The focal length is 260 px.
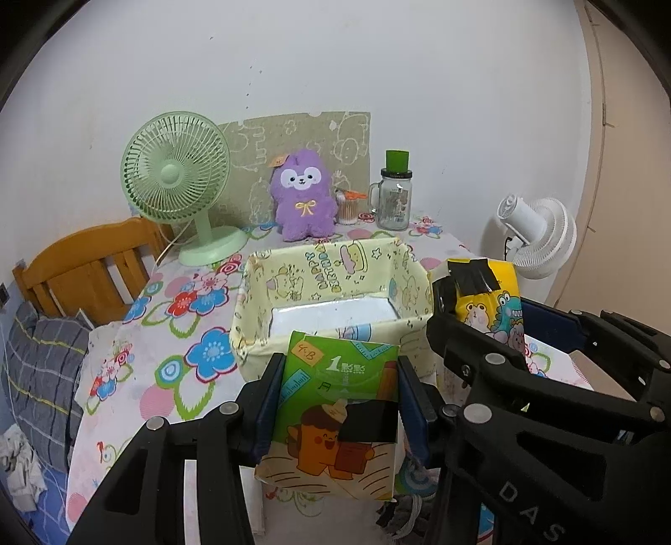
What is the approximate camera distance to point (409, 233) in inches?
22.81

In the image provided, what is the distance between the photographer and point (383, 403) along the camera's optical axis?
3.82 inches

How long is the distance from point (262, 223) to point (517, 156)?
0.880 meters

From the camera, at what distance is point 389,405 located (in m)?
0.097

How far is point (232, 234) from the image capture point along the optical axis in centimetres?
55.5

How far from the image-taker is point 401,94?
1.672 feet

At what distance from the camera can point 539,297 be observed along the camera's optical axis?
1.121 meters

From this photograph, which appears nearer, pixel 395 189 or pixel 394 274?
pixel 394 274

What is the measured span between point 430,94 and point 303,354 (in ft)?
2.432

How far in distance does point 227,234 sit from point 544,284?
146.0 cm

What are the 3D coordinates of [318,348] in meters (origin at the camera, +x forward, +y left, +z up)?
(0.114, 0.009, -0.025)

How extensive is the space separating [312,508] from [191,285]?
424mm

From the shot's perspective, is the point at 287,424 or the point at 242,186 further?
the point at 242,186

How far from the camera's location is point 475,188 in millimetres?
702

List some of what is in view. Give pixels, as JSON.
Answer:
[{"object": "fabric bin", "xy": [260, 336]}]

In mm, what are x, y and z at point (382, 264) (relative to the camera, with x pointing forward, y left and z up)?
(340, -59, 38)

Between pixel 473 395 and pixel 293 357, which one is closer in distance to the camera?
pixel 473 395

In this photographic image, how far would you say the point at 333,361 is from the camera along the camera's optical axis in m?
0.109
